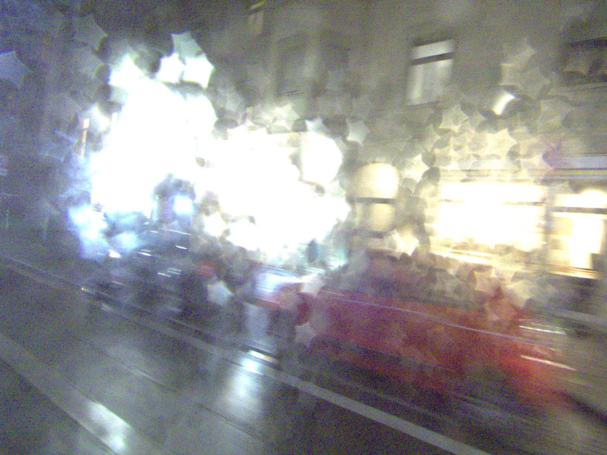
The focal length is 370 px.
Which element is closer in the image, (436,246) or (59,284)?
(59,284)

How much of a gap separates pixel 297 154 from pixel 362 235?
351 centimetres

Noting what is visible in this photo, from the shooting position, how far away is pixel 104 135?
76.4 ft

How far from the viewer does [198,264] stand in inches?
247

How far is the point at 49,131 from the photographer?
96.7 ft

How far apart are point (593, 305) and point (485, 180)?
348 cm

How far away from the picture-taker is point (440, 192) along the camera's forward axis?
9.89 meters

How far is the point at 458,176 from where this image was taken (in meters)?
9.60

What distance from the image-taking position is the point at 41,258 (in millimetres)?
11312

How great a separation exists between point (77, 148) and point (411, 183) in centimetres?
2421

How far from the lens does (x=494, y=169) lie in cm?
911

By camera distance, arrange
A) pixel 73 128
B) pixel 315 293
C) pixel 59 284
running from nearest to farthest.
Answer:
1. pixel 315 293
2. pixel 59 284
3. pixel 73 128

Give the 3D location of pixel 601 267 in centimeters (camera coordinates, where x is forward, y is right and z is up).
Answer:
(833, 680, -87)

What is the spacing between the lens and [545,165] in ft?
17.0

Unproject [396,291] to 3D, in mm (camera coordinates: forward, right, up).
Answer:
(3960, 996, -661)

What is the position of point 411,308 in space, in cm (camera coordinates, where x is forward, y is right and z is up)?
(379, 111, -80)

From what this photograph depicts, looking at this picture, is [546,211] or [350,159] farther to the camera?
[350,159]

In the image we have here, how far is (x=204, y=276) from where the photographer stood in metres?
6.27

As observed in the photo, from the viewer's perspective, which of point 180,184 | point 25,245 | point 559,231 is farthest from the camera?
point 180,184

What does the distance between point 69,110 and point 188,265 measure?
81.4 ft

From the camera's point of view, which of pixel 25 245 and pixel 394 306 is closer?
pixel 394 306

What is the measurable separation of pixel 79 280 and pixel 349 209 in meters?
7.50

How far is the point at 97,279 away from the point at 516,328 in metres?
7.88
